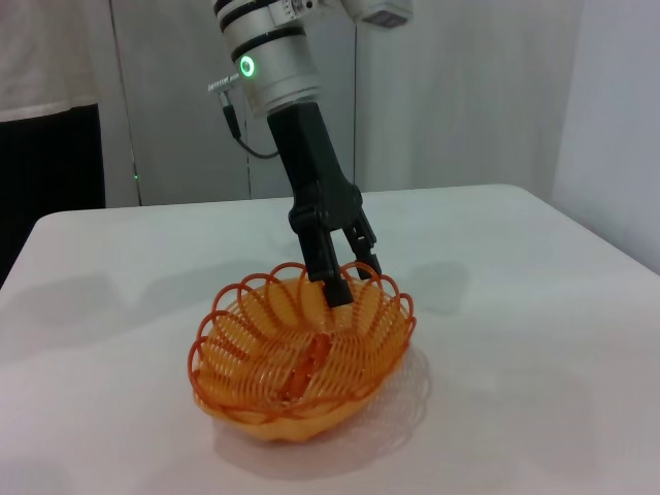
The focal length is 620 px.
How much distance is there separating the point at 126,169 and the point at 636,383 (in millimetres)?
1612

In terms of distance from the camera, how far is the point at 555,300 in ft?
1.89

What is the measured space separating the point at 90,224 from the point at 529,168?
0.61 m

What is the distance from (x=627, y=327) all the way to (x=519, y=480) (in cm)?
22.6

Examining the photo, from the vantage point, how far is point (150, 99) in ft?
5.66

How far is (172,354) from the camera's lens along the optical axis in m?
0.48

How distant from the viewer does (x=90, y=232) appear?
67.9 cm

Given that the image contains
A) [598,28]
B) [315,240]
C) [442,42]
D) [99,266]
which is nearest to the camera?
[315,240]

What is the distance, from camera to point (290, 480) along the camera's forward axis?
0.37 meters

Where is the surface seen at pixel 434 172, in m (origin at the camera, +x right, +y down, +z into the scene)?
(0.204, -0.160, 1.308)

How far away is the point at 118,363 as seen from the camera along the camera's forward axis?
46.7 centimetres

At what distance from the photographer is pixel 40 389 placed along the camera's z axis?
437 millimetres

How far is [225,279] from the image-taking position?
592 mm

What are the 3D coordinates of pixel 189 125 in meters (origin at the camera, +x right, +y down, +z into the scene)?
(-0.418, -0.350, 1.771)

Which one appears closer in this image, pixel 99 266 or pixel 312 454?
pixel 312 454

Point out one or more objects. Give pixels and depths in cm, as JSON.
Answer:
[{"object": "dark panel", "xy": [45, 180], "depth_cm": 104.6}, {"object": "white worktop", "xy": [536, 308], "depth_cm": 56.3}]

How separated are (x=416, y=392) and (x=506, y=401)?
6.3 cm

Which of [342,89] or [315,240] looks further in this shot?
[342,89]
